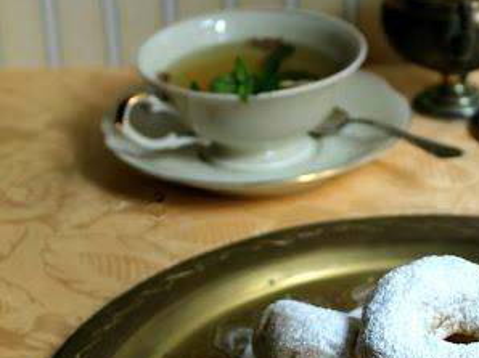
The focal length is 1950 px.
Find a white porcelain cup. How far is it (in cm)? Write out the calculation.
Position in the image: (229, 111)
Endpoints: (119, 114), (364, 56)
Apparent size = sqrt((364 - 119)^2 + (114 - 56)^2) = 252 px
Physical size: about 11.8 cm
Distance from the camera = focal length * physical size / apparent size = 1950 * 11.8 / 252 = 91.3 cm
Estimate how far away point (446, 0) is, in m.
0.940
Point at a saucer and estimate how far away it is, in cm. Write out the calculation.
Position in the image: (278, 177)
Endpoints: (121, 161), (407, 122)
Apparent size = sqrt((407 - 121)^2 + (161 - 122)^2) = 289 px
Physical size: about 13.6 cm
Distance from the camera = focal length * physical size / apparent size = 1950 * 13.6 / 289 = 91.8 cm
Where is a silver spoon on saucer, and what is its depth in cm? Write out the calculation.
Position in the image: (404, 135)
Endpoints: (320, 122), (465, 153)
Apparent size = sqrt((465 - 320)^2 + (153 - 122)^2) = 148 px
Physical size: about 7.2 cm
Distance from the camera = focal length * physical size / apparent size = 1950 * 7.2 / 148 = 94.9 cm
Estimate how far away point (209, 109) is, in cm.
89.3
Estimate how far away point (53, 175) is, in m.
0.944
